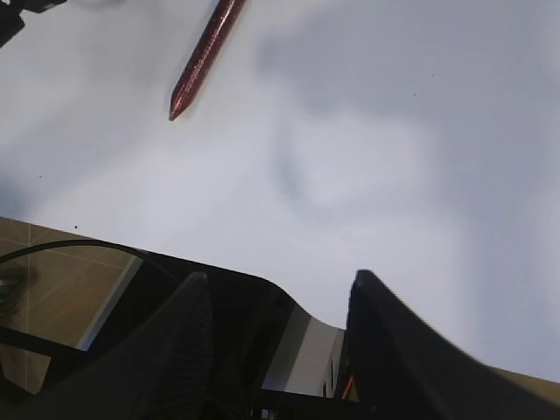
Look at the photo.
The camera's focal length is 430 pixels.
Q1. Is the camera closer to the spot at (423, 13) than to the spot at (106, 94)? Yes or no?
A1. yes

Q2. ok so the spot at (80, 369) and the spot at (383, 75), which one is further away from the camera in this shot
A2. the spot at (80, 369)

Q3. From where this photo was taken, how far away is the spot at (402, 73) (metres)?
A3. about 0.272 m

Q4. Roughly how far is the spot at (383, 75) from the spot at (106, 94) in the actual scene (metres)?
A4. about 0.199 m

Q5. In this picture, how far from the camera is the spot at (529, 134) (metres)?
A5. about 0.263 m

Q6. What distance separates the spot at (45, 62) from the camera (metres)?
A6. about 0.323 m

